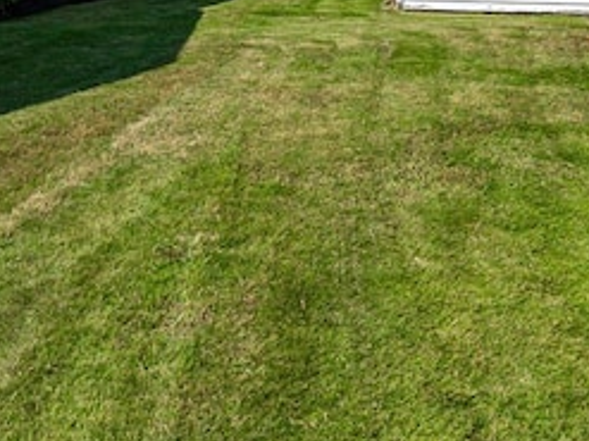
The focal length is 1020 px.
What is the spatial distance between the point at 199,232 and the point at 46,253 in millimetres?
637

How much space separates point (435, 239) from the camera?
14.1 ft

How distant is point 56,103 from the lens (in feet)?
22.0

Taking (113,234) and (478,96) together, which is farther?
(478,96)

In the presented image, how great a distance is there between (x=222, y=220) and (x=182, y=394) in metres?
1.50

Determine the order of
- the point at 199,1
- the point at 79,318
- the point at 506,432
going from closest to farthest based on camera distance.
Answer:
the point at 506,432 < the point at 79,318 < the point at 199,1

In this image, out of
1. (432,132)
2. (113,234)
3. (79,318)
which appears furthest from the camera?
(432,132)

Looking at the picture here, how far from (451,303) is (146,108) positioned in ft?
11.3

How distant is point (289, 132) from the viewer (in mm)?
6024

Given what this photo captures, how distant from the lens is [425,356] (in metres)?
3.30

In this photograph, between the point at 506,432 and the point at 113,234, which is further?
the point at 113,234

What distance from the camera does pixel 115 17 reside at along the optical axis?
11.3m

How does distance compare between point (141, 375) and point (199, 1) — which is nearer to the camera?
point (141, 375)

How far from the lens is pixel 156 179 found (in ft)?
16.5

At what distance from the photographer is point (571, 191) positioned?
495 centimetres

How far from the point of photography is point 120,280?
152 inches

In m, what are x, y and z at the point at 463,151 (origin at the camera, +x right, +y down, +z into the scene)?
(0.95, -0.39, 5.67)

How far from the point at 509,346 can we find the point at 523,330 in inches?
5.8

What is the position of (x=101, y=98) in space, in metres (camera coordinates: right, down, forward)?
(-1.31, -0.83, 6.85)

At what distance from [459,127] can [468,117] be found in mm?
284

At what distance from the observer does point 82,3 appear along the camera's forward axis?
12.8 meters

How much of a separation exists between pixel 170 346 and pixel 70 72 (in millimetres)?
4959

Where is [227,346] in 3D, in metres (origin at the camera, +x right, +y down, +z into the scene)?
(-0.22, 0.40, 3.34)
